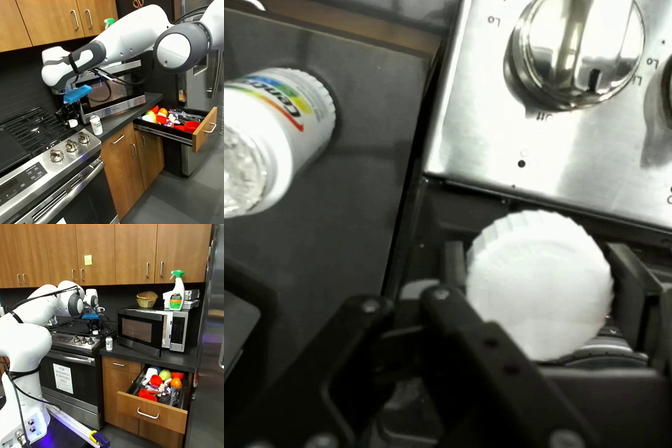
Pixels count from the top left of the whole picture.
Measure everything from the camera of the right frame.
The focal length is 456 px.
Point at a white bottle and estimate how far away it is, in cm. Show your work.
Pixel: (247, 140)
Opposite edges: (226, 81), (267, 208)
Size in pixels = sqrt((267 - 226)**2 + (208 - 81)**2) = 133 px
True size ~ 5.4 cm
Distance = focal length * true size / size in pixels = 456 * 5.4 / 133 = 18.5 cm
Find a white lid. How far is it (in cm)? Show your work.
Pixel: (542, 295)
Opposite edges: (482, 230), (599, 329)
Size in pixels = sqrt((599 - 482)**2 + (329 - 230)**2) = 153 px
True size ~ 5.3 cm
Distance = focal length * true size / size in pixels = 456 * 5.3 / 153 = 15.8 cm
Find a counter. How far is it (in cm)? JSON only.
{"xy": [351, 211], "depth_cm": 29.3}
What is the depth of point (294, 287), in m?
0.318
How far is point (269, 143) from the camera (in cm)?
17.7
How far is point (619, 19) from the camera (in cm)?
15.9
